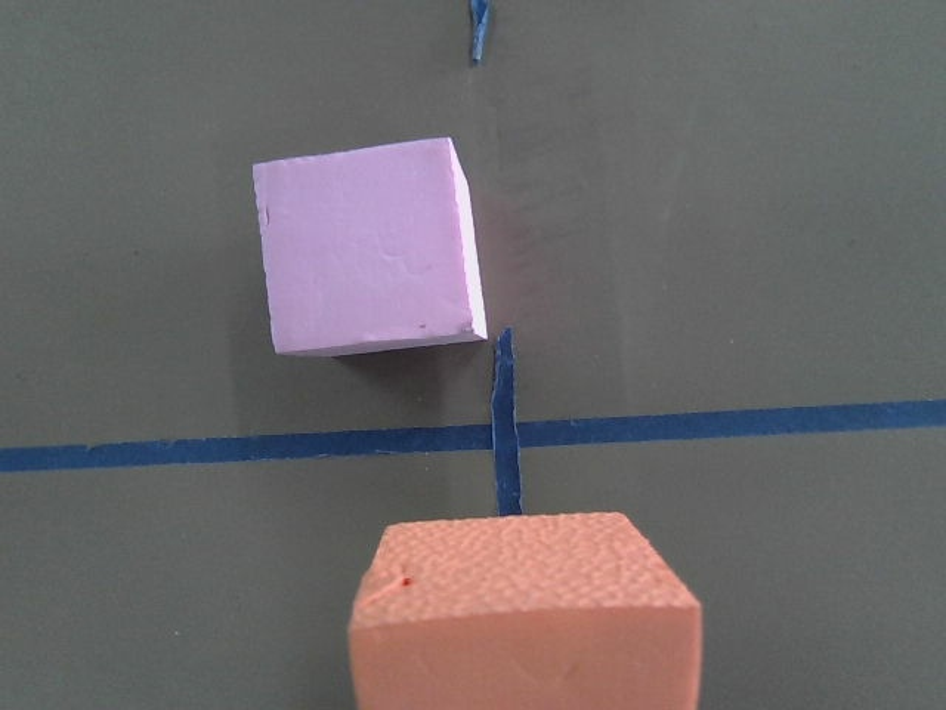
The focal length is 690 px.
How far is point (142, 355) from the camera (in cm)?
27.4
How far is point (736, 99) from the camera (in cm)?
25.9
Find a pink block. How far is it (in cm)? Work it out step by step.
Location: (518, 613)
Endpoints: (354, 611), (701, 611)
Span in the image = 701 − 354 = 347 px
Real span ≈ 5.8 cm
Distance from the camera = focal length × real span / span in the image = 690 × 5.8 / 347 = 11.5 cm
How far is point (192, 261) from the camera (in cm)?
27.4
